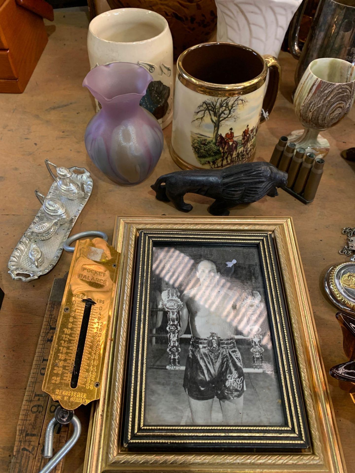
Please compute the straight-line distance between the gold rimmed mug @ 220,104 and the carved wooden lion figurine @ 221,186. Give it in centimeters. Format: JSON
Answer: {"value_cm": 8.4}
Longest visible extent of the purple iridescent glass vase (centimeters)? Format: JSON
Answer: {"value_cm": 13.2}
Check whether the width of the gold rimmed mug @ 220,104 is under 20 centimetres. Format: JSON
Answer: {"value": true}
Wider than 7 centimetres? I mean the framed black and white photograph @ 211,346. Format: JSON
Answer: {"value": true}
